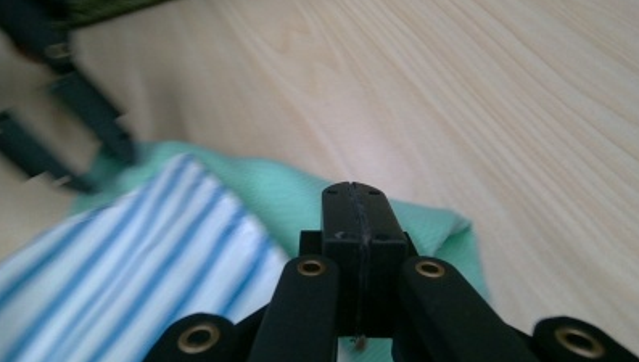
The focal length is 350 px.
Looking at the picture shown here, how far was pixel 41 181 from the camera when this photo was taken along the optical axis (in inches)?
7.21

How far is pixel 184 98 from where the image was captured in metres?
0.207

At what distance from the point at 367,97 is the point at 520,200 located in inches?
3.70

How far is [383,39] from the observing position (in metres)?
0.223

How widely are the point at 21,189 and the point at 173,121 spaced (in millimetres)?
85

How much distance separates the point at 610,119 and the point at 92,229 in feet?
0.856

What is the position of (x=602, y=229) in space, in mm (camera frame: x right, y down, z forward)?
(124, 21, 153)

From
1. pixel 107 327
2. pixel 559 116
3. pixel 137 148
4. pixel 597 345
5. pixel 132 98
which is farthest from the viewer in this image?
pixel 132 98

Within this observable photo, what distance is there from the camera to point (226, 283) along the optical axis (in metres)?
0.126

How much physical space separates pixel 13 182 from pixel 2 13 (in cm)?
9.7

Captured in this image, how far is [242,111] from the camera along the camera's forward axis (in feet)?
0.652

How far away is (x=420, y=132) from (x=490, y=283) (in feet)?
0.265

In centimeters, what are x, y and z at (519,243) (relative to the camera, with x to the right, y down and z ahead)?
(8.7, 2.7, 15.2)

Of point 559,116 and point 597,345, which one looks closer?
point 597,345

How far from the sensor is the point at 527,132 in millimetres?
181

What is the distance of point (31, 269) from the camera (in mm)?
149

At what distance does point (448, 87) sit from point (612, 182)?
0.297 feet

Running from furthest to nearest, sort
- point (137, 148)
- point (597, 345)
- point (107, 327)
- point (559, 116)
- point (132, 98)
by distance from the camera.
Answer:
point (132, 98) → point (559, 116) → point (137, 148) → point (107, 327) → point (597, 345)

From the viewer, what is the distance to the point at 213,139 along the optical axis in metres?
0.190

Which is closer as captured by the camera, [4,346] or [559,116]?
[4,346]

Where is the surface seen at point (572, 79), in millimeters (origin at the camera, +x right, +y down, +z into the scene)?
(142, -57, 197)

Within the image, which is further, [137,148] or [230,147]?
[230,147]

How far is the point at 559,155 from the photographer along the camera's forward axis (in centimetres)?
17.3
